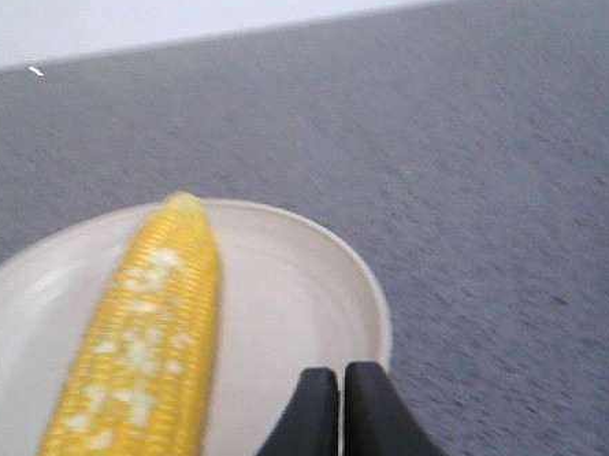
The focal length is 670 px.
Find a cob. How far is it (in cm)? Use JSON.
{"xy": [121, 451], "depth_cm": 20.5}
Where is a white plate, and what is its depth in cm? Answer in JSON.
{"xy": [303, 300], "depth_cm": 29.7}
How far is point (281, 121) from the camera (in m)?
0.454
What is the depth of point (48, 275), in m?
0.317
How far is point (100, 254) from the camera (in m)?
0.328
